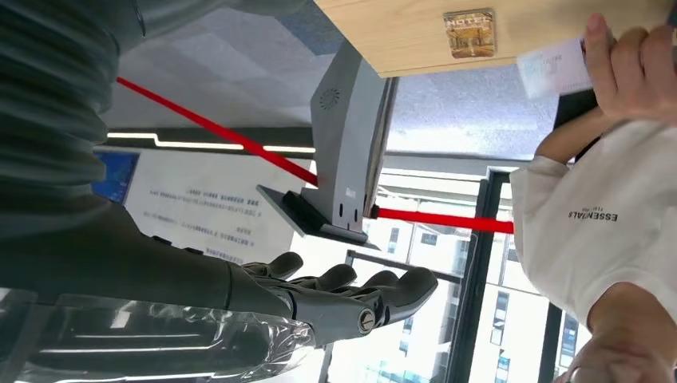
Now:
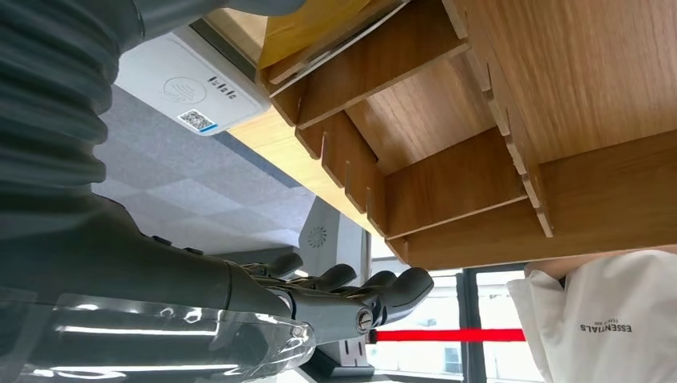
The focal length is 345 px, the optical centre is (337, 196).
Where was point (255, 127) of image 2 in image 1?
out of view
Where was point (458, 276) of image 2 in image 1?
[482, 183]
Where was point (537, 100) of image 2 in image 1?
out of view
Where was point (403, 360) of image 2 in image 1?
[410, 251]
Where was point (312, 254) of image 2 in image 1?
[322, 120]
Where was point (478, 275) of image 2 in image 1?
[503, 187]
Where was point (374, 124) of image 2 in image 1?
out of view
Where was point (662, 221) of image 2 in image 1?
out of view
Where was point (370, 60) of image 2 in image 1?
out of view
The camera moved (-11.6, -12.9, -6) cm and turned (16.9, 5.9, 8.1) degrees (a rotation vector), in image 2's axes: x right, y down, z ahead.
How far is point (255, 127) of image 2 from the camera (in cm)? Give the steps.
Match in image 1: out of view, so can't triangulate
Depth ≈ 33.7 cm
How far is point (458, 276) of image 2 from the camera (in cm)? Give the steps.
Match in image 1: (482, 183)
Lens distortion: small
Without the rotation = (482, 183) rotated by (-16.9, -5.9, -8.1) degrees = (449, 267)
Disparity in x = 449 - 458 = -9 px, too small to triangulate
Depth ≈ 382.1 cm
